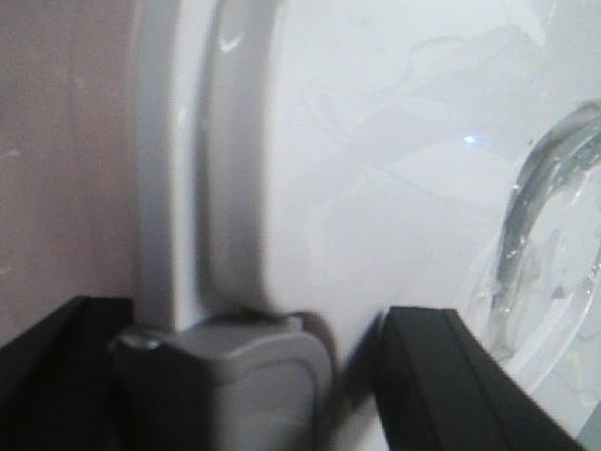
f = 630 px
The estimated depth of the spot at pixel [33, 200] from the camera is 10 cm.
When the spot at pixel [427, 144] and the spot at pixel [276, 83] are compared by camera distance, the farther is the spot at pixel [427, 144].
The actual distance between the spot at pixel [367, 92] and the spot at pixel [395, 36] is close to 1 cm.
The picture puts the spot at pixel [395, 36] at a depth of 10 cm.
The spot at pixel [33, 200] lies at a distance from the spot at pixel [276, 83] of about 5 cm.
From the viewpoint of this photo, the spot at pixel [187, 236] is 9 cm away.
